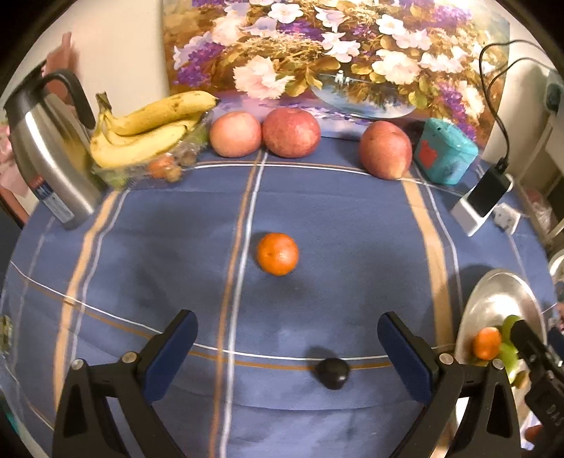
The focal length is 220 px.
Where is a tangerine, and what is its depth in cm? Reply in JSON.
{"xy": [277, 253], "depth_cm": 17.6}
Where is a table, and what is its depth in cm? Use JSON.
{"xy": [352, 225], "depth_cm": 21.9}
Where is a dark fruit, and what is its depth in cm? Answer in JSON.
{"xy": [332, 373], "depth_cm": 13.5}
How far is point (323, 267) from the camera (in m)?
0.197
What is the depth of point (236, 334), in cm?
16.7
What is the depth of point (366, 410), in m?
0.132
